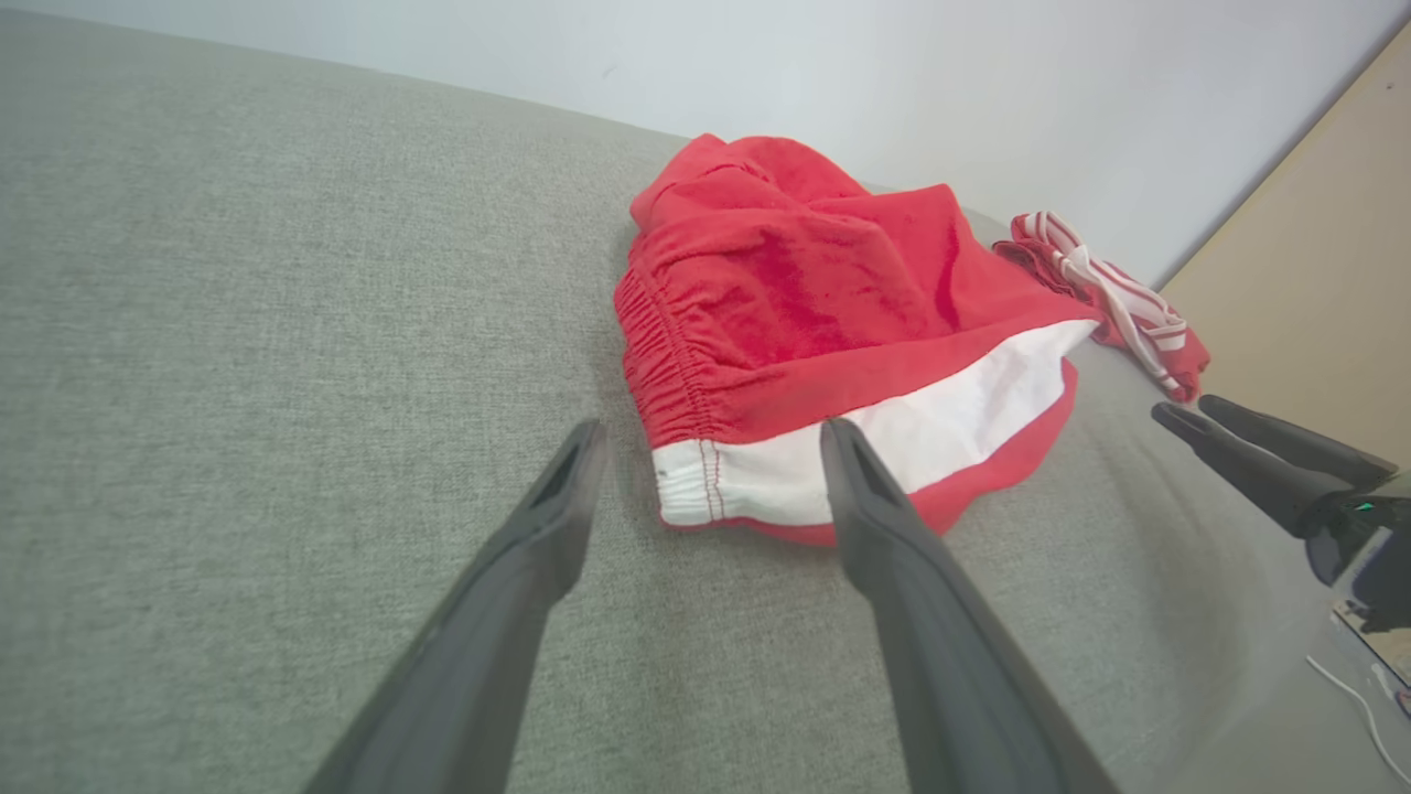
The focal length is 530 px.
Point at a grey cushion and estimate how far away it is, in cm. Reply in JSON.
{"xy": [315, 240], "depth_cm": 17.9}
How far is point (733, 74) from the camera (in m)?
0.576
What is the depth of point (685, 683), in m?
0.142
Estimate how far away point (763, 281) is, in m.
0.189
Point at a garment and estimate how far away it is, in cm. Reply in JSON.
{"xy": [1143, 329], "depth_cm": 39.4}
